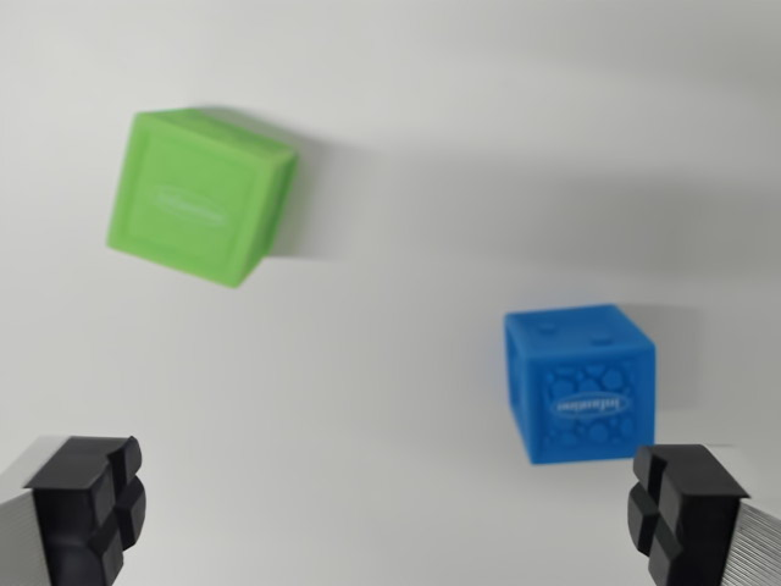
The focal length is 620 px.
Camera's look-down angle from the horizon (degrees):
73
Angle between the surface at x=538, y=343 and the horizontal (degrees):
88
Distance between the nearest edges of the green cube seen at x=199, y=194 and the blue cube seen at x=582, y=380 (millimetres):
117
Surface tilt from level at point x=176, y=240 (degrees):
1
